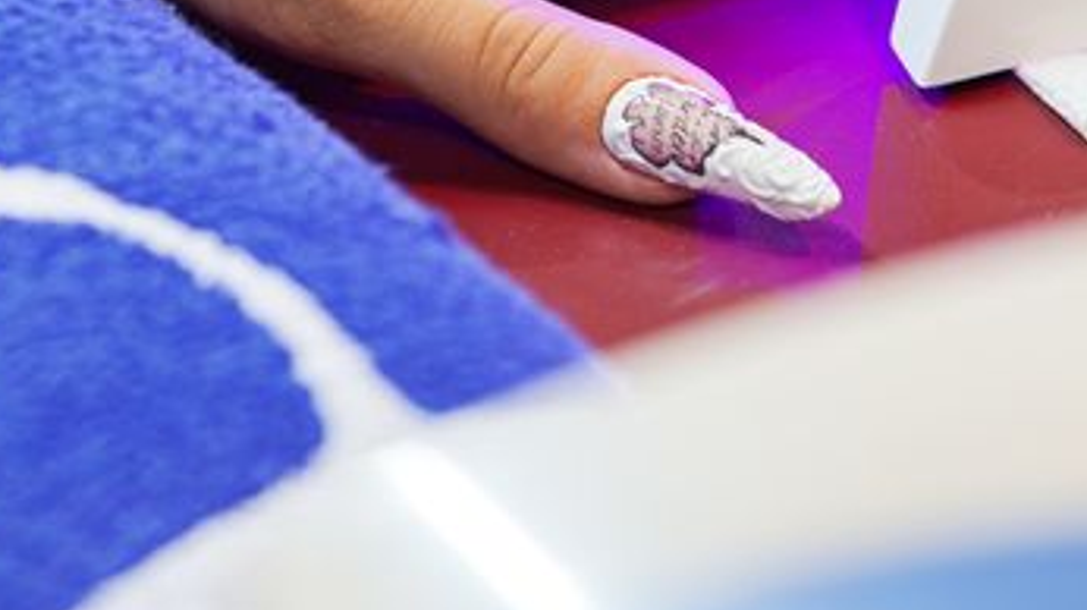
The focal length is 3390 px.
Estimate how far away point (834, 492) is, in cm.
24.2
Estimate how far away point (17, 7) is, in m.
0.37
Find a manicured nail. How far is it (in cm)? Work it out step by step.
Position in the image: (714, 152)
Opposite edges: (607, 105), (840, 205)
Apparent span = sqrt((840 - 607)^2 + (205 - 105)^2) = 254 px
Real span ≈ 2.8 cm
Distance from the camera = focal length * real span / apparent span = 3390 * 2.8 / 254 = 37.4 cm
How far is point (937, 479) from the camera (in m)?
0.24
